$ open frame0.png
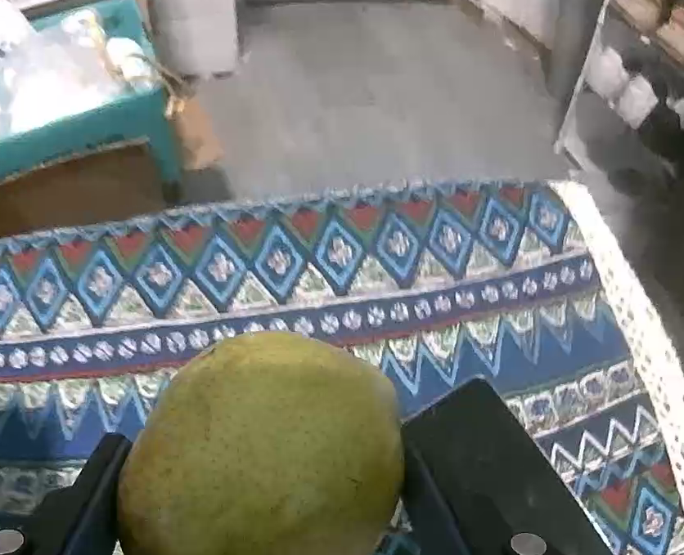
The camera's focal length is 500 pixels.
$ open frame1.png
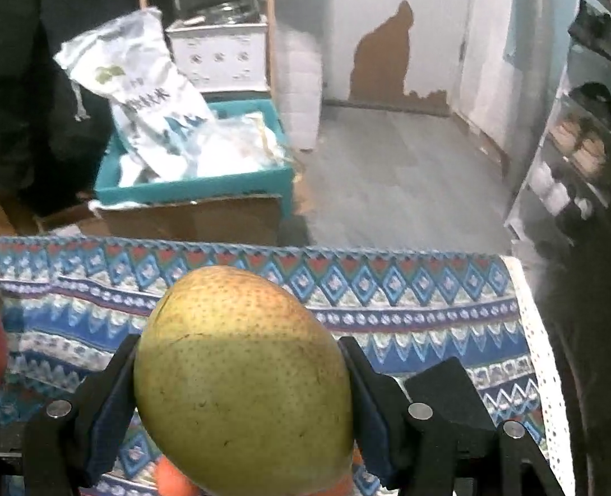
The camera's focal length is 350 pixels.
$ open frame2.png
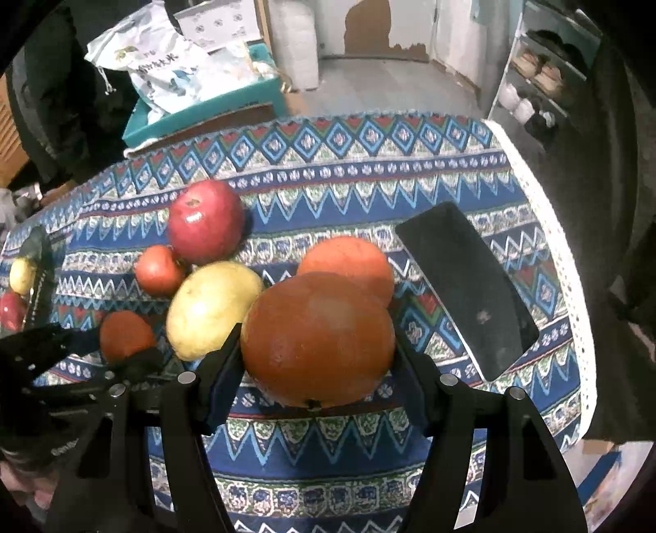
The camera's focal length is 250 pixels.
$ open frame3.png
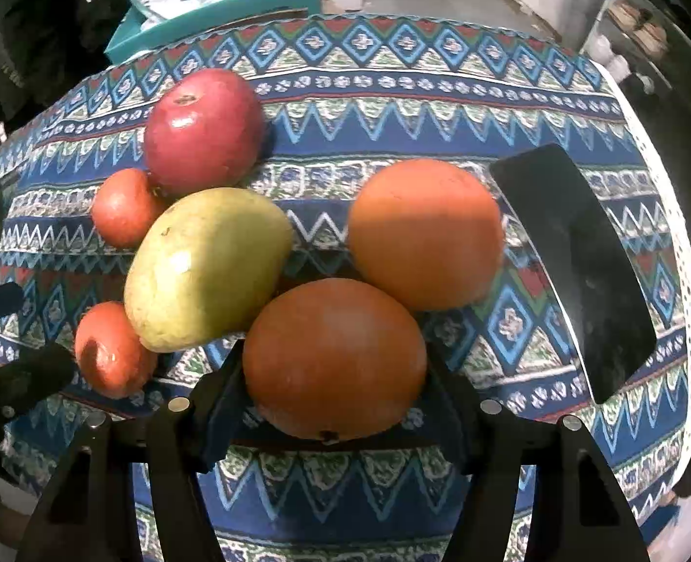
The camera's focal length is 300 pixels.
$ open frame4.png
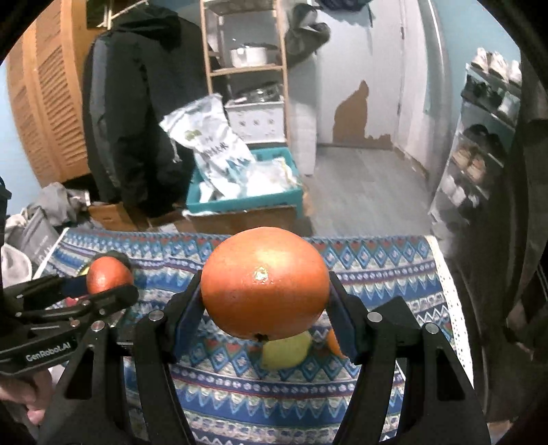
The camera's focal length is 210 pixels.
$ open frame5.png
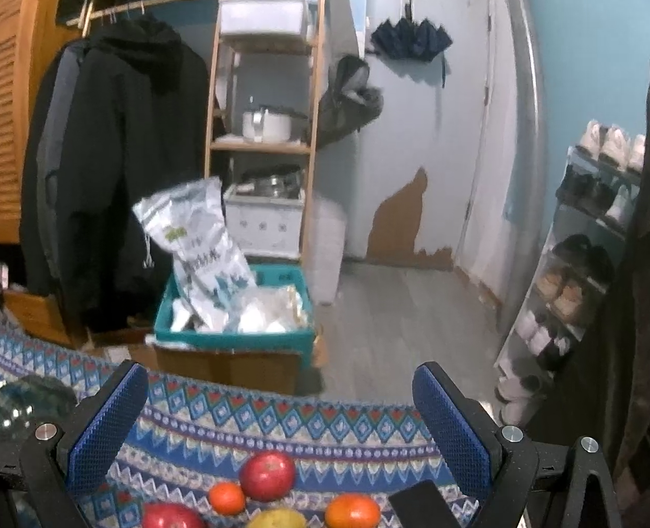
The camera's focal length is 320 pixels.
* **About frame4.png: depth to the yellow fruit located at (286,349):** 9.7 inches
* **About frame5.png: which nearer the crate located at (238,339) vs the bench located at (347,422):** the bench
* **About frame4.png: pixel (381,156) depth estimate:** 57.9 inches
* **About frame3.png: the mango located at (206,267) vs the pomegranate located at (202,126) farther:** the pomegranate
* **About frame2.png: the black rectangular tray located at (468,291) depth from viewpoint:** 7.2 inches
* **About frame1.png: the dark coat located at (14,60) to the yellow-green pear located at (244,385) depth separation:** 12.8 inches
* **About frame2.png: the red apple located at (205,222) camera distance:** 7.1 inches
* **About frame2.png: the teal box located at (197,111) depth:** 15.1 inches
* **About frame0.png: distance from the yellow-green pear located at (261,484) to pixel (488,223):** 10.8 inches
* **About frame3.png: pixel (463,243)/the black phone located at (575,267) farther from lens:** the black phone located at (575,267)
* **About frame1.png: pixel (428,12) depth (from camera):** 50.9 inches
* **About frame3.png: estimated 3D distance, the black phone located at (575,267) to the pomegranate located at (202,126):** 8.3 inches
